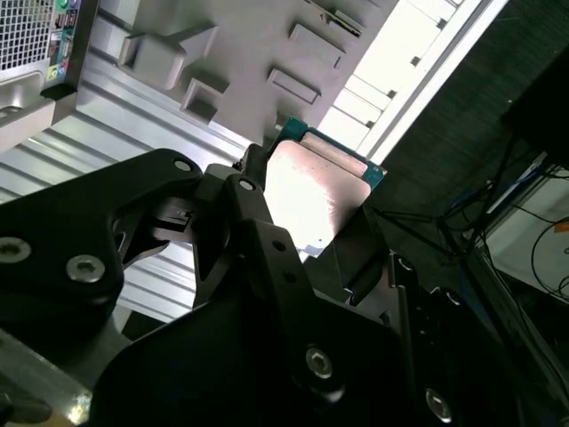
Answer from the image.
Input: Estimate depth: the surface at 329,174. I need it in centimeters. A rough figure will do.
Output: Around 14 centimeters.
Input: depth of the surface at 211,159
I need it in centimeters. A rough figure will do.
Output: It's about 44 centimeters away.
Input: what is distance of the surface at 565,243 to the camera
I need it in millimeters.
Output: The surface at 565,243 sits about 1321 millimeters away.
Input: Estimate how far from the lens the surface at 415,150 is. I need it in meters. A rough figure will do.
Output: Its depth is about 1.30 meters.
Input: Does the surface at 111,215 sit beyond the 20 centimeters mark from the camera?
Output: no
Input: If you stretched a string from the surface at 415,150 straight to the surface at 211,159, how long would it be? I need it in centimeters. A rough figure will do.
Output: roughly 105 centimeters
